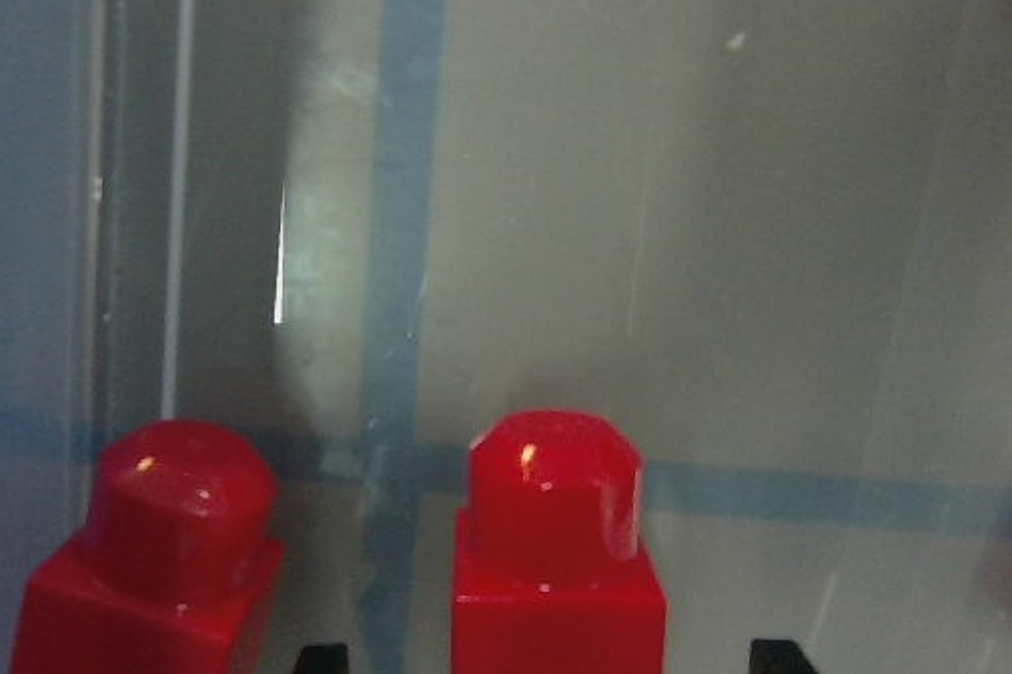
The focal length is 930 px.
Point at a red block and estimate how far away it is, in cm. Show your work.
Pixel: (560, 598)
Endpoints: (453, 614), (663, 619)
Size in the image = √((663 − 453)² + (619 − 614)²) = 210 px
True size ≈ 3.0 cm
Depth = focal length × true size ÷ size in the image = 930 × 3.0 ÷ 210 = 13.3 cm
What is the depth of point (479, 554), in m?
0.14
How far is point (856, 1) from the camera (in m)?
0.15
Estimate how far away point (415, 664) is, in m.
0.17
